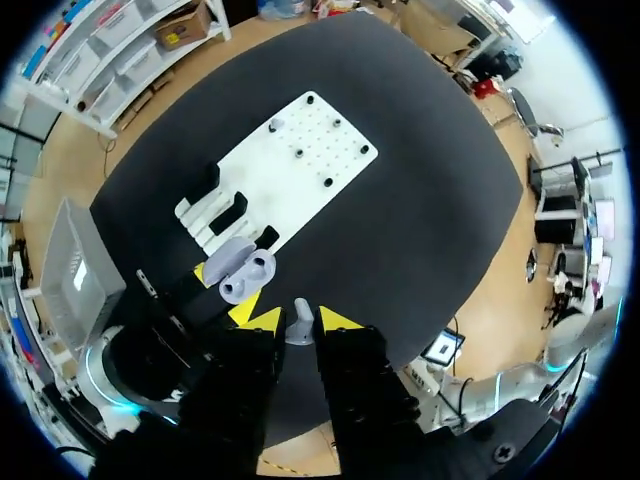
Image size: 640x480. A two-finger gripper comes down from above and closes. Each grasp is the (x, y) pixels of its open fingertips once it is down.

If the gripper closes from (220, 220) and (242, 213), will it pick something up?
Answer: No

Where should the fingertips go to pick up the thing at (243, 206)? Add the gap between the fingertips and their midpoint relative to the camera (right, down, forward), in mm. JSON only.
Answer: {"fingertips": [[222, 205], [242, 227]], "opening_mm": 43, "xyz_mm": [-104, -24, 281]}

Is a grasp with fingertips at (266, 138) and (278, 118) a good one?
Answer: Yes

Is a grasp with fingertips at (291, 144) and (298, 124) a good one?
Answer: No

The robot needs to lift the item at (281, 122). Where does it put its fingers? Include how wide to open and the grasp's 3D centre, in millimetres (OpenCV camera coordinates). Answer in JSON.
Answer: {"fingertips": [[264, 118], [288, 139]], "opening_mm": 53, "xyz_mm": [-46, -156, 286]}

